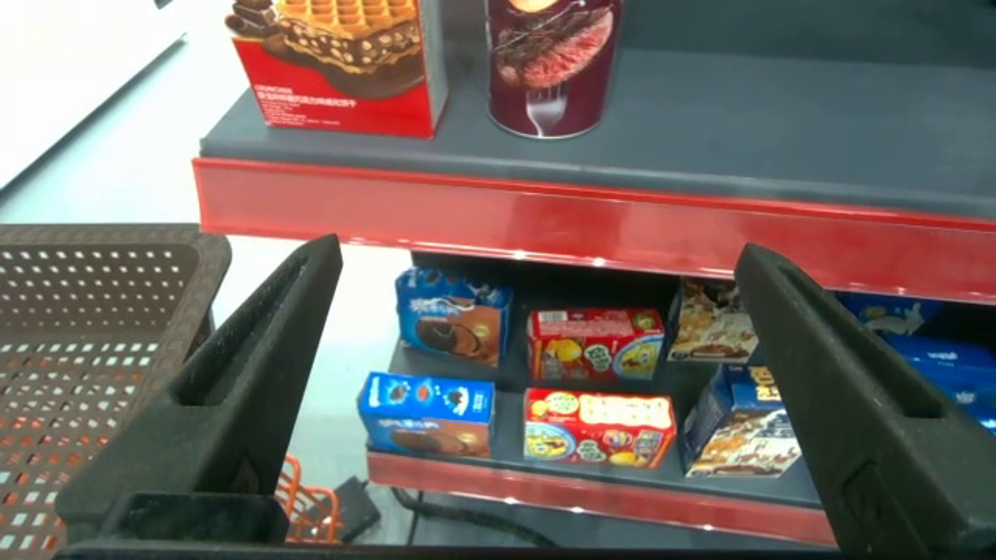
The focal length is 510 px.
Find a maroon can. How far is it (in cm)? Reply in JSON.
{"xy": [551, 36], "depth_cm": 23.2}
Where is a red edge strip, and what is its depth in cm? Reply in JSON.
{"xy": [707, 512], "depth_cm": 55.1}
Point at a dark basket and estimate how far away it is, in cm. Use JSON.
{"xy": [109, 287], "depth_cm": 32.4}
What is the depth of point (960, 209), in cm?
23.7
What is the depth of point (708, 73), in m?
0.31
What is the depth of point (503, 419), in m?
0.60
